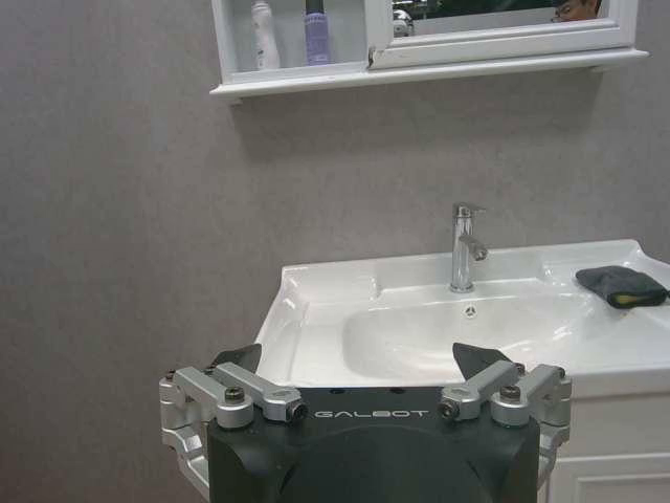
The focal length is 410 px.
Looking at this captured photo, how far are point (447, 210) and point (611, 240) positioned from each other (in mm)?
387

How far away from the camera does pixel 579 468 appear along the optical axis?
1.784 ft

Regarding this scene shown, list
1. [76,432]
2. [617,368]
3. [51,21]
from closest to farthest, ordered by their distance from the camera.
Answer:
1. [617,368]
2. [51,21]
3. [76,432]

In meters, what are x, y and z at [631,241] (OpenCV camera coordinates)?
(0.658, -0.034, 0.914)

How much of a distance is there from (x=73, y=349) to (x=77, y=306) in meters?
0.118

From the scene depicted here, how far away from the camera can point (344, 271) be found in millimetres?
927

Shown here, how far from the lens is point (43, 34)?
84.4 cm

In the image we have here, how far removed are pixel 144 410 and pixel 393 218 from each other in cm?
80.1

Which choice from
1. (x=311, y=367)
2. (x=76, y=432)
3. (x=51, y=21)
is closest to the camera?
(x=311, y=367)

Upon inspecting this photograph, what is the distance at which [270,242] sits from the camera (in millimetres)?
944

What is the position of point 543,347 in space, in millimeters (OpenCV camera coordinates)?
(405, 177, 804)

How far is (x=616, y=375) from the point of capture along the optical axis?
1.638 feet

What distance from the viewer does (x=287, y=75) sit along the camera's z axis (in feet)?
2.488

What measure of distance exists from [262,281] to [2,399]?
2.512 ft

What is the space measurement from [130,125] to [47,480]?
0.992 meters

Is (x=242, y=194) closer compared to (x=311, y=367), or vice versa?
(x=311, y=367)

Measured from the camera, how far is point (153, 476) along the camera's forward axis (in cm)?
111.4

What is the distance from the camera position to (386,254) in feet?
3.107

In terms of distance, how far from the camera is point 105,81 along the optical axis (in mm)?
864

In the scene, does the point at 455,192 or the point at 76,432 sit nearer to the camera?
the point at 455,192

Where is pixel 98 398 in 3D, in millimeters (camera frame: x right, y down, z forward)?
(-616, 366, 1056)

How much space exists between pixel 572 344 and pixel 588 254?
24.5cm
